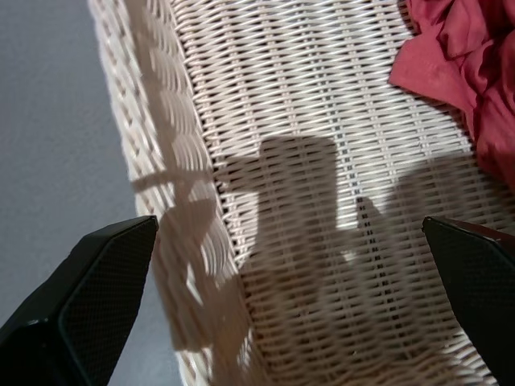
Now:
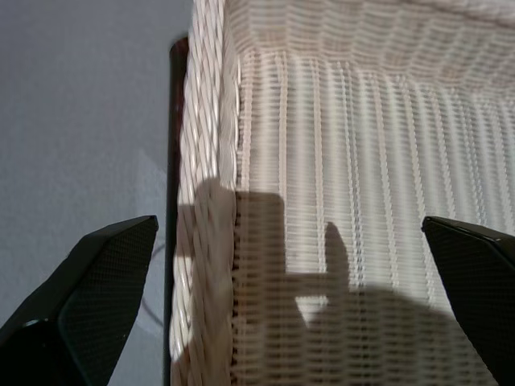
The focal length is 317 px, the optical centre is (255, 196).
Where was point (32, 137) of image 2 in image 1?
[51, 150]
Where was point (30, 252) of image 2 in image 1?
hidden
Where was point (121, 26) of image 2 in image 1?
[85, 13]
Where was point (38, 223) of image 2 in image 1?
[85, 225]
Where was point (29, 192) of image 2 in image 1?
[67, 200]
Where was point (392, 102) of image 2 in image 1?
out of view
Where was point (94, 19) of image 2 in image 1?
[58, 16]
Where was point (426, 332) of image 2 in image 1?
hidden
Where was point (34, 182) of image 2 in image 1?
[68, 190]
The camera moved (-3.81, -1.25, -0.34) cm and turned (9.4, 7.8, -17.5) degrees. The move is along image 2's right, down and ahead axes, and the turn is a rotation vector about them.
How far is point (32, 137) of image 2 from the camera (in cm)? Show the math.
Match in image 1: (51, 150)
Lens distortion: small
Without the rotation = (51, 150) rotated by (-9.4, -7.8, 17.5) degrees = (9, 130)
Disparity in x = 9 - 32 = -23 px
Pixels from centre = 9 - 255 = -246 px
Depth = (focal length * move right - pixels from centre * move ahead) / disparity = (317 * (-3.81) - (-246) * (-0.34)) / (-23) = (-1207.77 - 83.64) / (-23) = -1291.41 / (-23) = 56.1 cm
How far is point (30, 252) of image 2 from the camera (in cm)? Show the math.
Match in image 1: hidden, so can't triangulate
Estimated depth ≈ 52.7 cm
